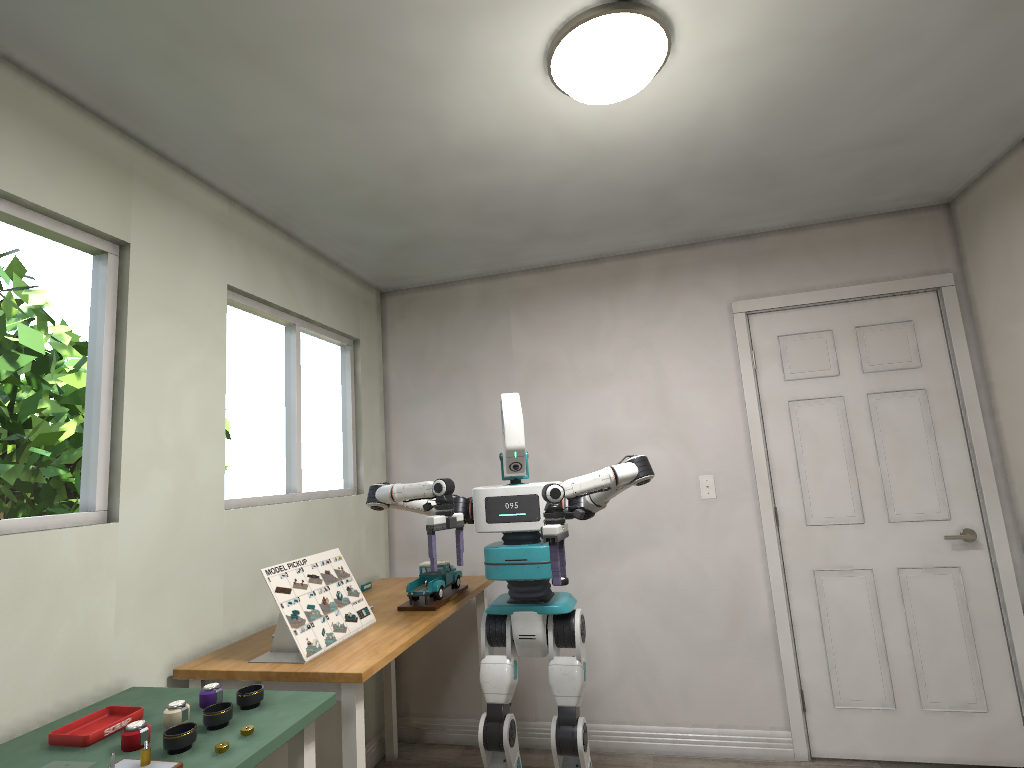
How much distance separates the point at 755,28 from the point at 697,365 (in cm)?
157.9

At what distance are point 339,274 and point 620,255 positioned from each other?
147.5 cm

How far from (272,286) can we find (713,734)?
2784 mm

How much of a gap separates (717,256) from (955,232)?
1044 millimetres

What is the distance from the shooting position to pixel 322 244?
2523 mm

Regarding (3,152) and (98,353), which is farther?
(98,353)

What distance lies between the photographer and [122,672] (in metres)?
1.475

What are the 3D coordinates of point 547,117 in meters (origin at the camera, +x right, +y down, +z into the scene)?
(0.113, -0.845, 1.725)

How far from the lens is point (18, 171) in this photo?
4.444ft

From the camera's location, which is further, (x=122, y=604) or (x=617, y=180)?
(x=617, y=180)

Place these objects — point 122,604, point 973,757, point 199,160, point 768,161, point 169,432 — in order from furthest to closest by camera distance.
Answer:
point 973,757
point 768,161
point 199,160
point 169,432
point 122,604

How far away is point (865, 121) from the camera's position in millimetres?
1867

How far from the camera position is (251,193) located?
204.5 centimetres

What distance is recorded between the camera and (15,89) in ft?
4.488

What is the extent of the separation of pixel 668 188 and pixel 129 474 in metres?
2.144

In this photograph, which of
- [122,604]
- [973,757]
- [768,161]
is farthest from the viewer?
[973,757]

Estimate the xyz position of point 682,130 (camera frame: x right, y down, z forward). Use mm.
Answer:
(578, -859, 1844)

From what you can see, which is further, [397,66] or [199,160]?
[199,160]

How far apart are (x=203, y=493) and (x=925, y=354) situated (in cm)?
303.8

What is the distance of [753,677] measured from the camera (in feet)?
8.148

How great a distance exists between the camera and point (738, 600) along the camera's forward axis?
2541mm

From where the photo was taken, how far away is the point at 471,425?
2.978 meters

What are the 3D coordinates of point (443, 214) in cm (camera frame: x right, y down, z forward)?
(-29.2, -72.2, 231.7)
